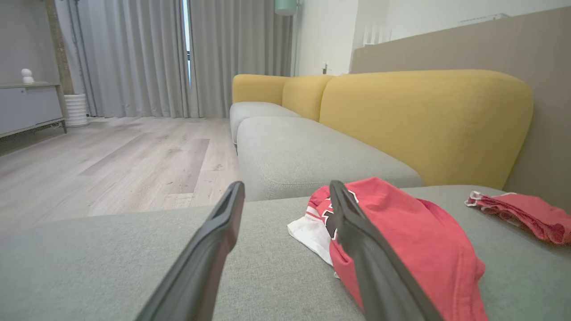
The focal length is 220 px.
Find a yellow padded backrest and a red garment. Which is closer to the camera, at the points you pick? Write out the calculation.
Yellow padded backrest: pixel (444, 118), depth ≈ 69.4 cm
Red garment: pixel (423, 233), depth ≈ 25.7 cm
Comparison: 25.7 < 69.4
Closer: red garment
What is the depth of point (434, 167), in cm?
73.4
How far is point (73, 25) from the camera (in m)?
2.554
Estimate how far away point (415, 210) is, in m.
0.297
